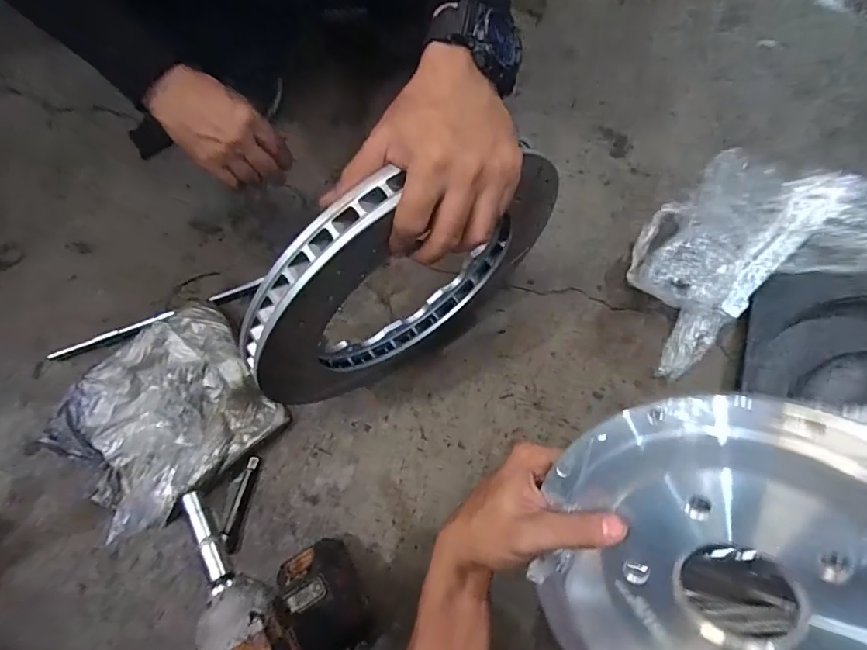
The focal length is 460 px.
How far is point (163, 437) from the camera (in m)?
0.604
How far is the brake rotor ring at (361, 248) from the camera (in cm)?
51.1
